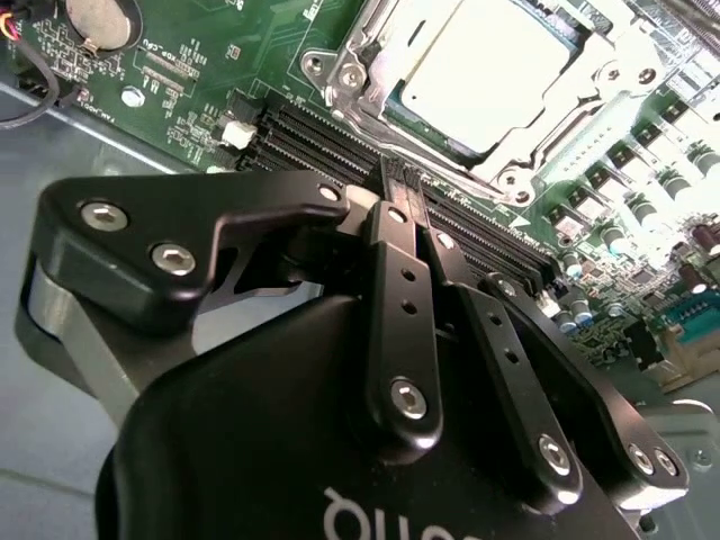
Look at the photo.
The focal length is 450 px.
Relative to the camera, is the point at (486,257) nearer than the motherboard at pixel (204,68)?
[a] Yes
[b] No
[b] No
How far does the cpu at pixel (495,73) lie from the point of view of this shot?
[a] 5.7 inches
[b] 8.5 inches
[a] 5.7 inches
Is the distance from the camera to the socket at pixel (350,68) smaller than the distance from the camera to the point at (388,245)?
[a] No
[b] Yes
[a] No
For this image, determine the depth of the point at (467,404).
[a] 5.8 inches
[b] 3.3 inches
[b] 3.3 inches
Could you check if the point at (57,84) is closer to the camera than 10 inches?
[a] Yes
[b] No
[a] Yes
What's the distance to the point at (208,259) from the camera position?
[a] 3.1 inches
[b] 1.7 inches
[a] 3.1 inches
